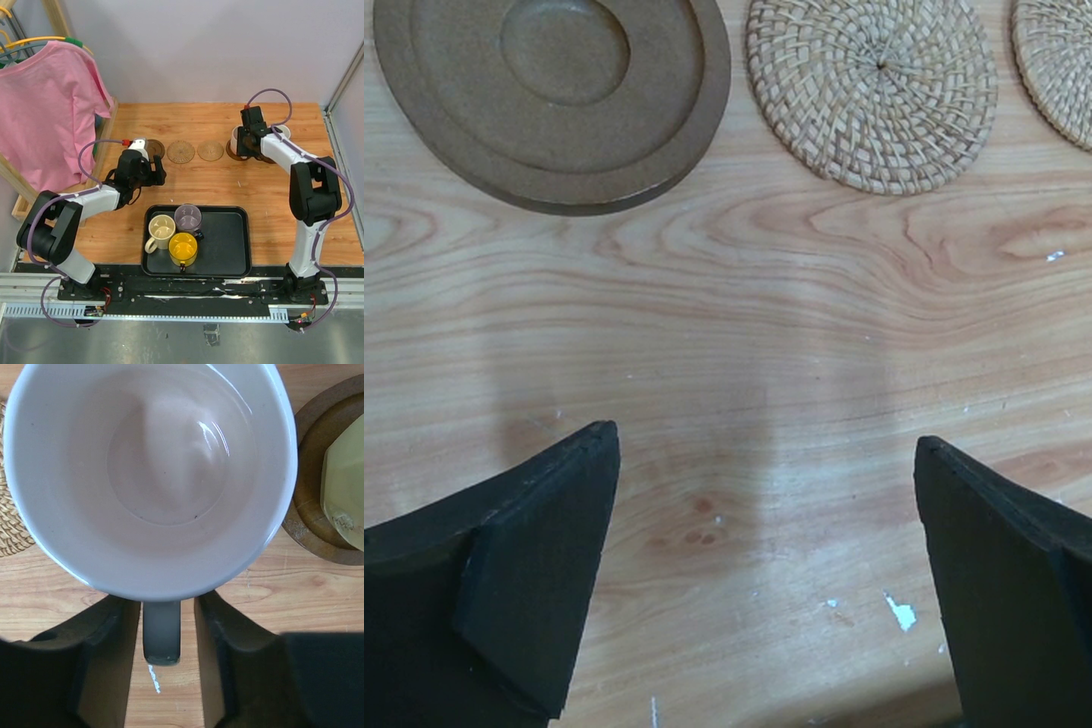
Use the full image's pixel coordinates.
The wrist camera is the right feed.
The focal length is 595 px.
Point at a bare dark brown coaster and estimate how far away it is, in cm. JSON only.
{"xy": [554, 91], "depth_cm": 19.4}
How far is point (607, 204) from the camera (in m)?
0.192
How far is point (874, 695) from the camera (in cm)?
21.0
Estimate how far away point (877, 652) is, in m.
0.211
